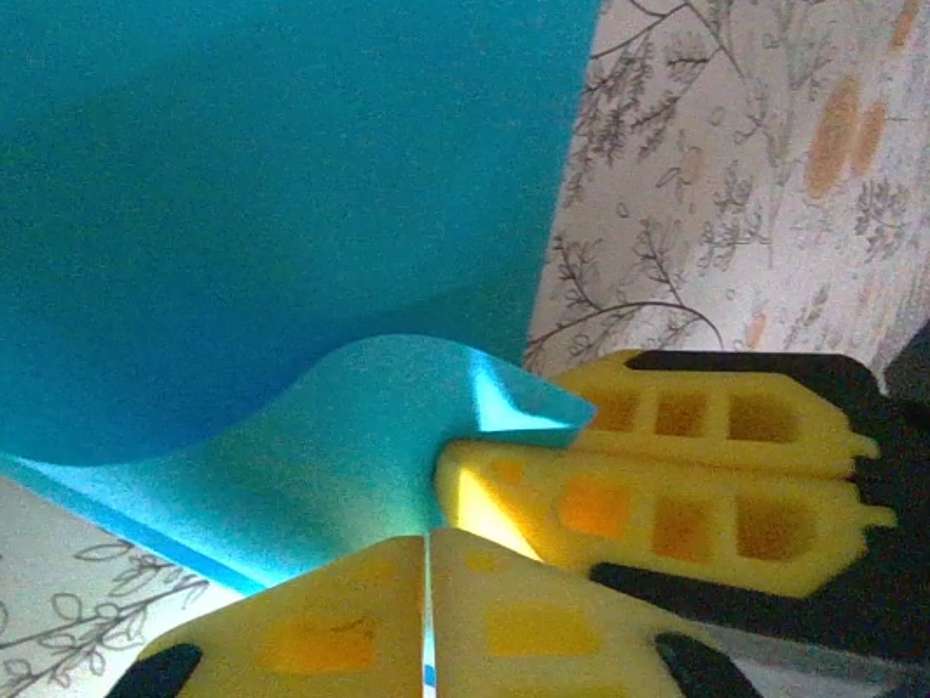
Vertically, in the gripper's view, how far is the cyan-blue paper @ (x=187, y=147) from the jaws' center line? Measure in mm. Return JSON. Use signs: + is up.
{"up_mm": 56}
Sideways adjustment for the cyan-blue paper @ (x=187, y=147)? Measure in mm. Return JSON. Use signs: + is right.
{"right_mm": -27}
What's the remaining forward stroke to the cyan-blue paper @ (x=187, y=147)? Measure in mm. Return JSON.
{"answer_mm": 5}
